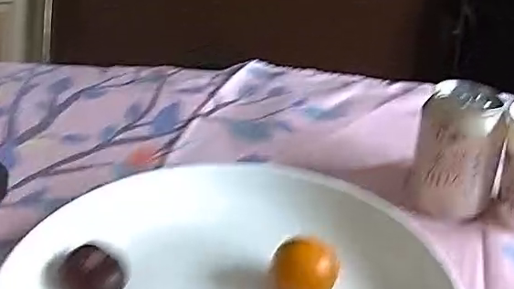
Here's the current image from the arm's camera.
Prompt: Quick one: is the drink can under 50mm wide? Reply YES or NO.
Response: NO

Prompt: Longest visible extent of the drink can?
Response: Somewhere around 105mm.

